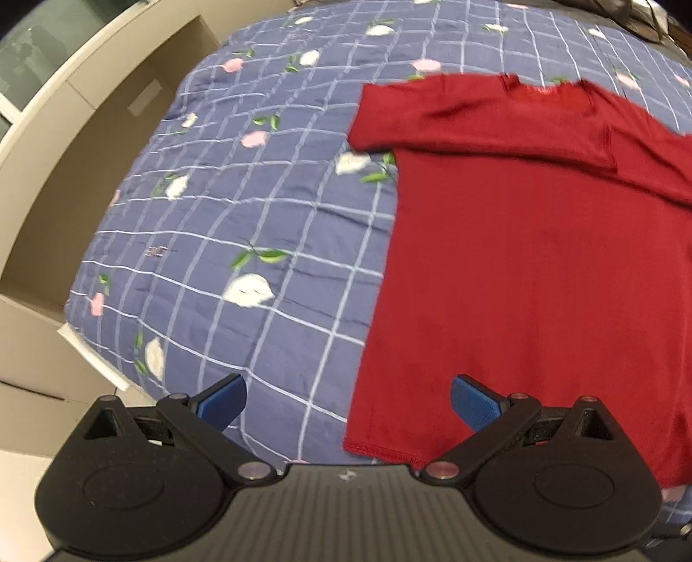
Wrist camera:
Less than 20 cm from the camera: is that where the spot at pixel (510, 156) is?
No
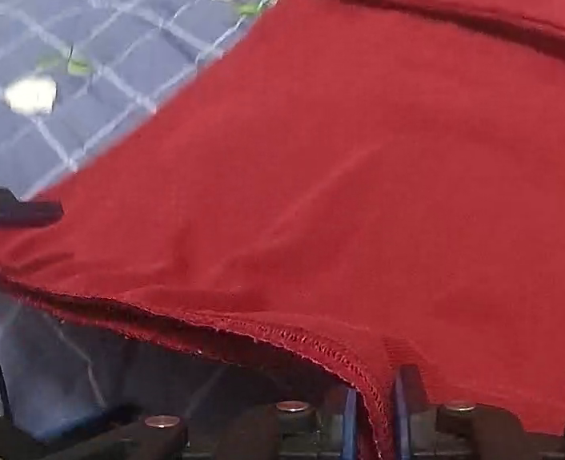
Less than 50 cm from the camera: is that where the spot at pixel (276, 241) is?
Yes
